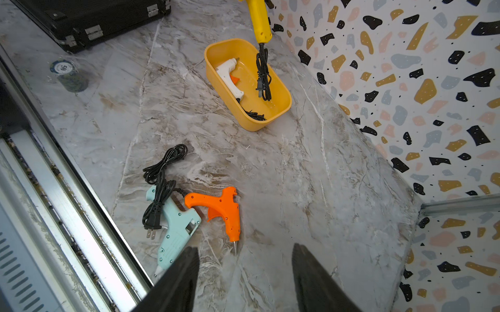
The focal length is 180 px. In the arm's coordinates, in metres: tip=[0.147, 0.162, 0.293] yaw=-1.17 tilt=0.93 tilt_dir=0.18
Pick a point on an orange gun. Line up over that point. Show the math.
Orange gun: pixel (223, 207)
Where the gripper would land: (205, 245)
Gap right in the image ≈ 0.026 m
Gap up in the image ≈ 0.066 m
Image right, in the arm's axes = (cos(yaw), sin(yaw)) = (cos(-1.17), sin(-1.17)) = (0.390, -0.921)
Image up, in the arm's axes = (-sin(yaw), cos(yaw)) = (0.921, 0.390)
Move = gap right * image right + gap up * image up = 0.026 * (0.390, -0.921) + 0.066 * (0.921, 0.390) = (0.071, 0.002) m
Target = tip + move = (0.147, 0.162) + (0.071, 0.002) = (0.218, 0.164) m
Distance to move = sqrt(0.071^2 + 0.002^2) = 0.071 m
Lined up before the move (within 0.02 m)? 0.071 >= 0.02, so no
